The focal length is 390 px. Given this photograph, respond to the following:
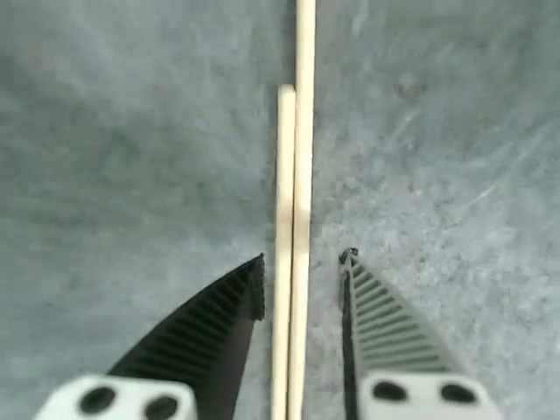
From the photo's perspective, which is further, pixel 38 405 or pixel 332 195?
pixel 38 405

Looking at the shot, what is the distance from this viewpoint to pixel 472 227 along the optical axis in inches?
5.37

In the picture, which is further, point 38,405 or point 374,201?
point 38,405

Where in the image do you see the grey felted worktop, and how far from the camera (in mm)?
[131, 130], 140 mm

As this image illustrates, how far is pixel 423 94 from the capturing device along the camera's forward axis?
126mm

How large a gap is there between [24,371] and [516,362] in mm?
208

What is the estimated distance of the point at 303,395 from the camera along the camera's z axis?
0.17 metres

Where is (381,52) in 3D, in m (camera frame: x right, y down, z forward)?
(0.032, -0.049, 0.124)

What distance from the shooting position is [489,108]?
12.5 centimetres

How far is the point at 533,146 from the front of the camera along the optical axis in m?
0.13

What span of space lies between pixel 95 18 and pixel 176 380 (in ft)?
0.38

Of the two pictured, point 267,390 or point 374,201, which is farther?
point 267,390

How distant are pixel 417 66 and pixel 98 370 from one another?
0.17 m

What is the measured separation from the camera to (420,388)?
0.07 m

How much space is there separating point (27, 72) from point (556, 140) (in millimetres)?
178

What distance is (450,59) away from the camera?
0.12m

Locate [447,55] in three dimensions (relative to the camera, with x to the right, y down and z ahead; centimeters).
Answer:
(5.2, -4.8, 12.2)

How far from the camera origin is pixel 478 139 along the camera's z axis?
0.420ft
